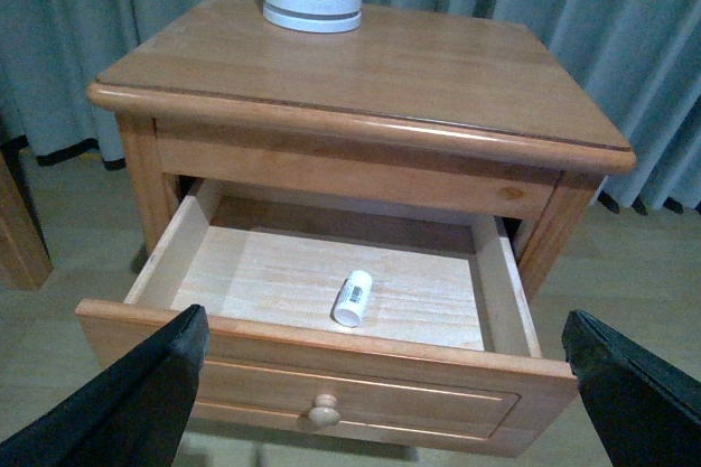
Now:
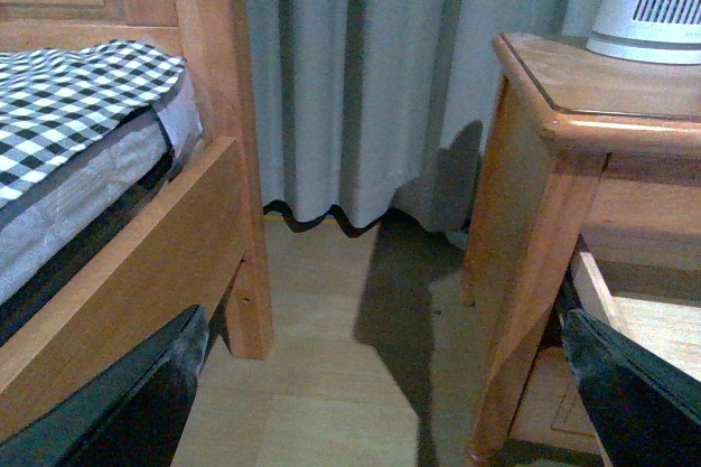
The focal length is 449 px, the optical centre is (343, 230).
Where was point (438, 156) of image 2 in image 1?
hidden
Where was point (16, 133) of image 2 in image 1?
out of view
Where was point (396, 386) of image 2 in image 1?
hidden
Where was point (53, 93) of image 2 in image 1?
out of view
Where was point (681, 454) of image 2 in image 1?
on the gripper
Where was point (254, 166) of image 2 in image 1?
hidden
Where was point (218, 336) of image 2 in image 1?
hidden
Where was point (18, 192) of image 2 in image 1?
out of view
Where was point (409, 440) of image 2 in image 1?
hidden
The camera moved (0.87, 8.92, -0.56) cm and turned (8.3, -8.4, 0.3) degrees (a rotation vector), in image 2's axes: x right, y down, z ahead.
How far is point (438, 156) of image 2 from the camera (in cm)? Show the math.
Match in image 1: hidden, so can't triangulate
Depth by eye ≈ 91.3 cm
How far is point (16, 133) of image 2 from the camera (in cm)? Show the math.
Match in image 1: out of view, so can't triangulate
Depth by eye ≈ 27.6 cm
